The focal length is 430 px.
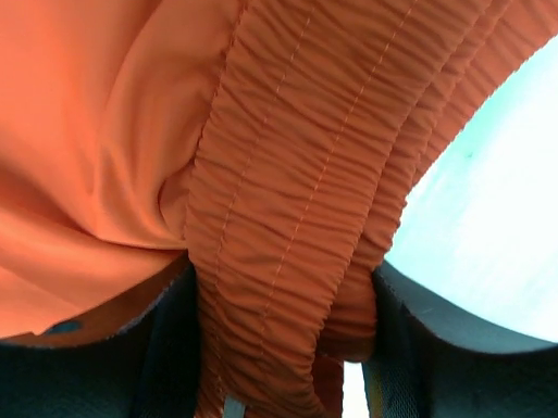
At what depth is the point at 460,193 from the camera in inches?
5.84

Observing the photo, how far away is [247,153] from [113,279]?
0.07 metres

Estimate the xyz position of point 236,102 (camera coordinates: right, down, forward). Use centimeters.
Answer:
(-1.1, -2.7, 10.7)

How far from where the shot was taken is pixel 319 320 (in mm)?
106

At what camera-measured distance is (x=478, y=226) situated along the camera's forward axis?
5.98 inches

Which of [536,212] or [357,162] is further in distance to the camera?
[536,212]

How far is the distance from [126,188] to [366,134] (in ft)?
0.23

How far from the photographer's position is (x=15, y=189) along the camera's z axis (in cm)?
13.9

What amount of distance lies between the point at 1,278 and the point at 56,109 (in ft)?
0.22

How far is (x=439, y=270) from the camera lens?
0.519ft

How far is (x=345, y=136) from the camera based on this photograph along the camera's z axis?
103 mm

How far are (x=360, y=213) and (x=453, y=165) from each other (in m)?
0.06

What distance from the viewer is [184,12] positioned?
4.19 inches

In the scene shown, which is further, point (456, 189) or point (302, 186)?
point (456, 189)

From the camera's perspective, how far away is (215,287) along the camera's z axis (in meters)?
0.11

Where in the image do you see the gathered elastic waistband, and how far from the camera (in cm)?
(287, 230), 10.5 cm

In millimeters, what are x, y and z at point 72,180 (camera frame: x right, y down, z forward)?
(-65, -9, 132)
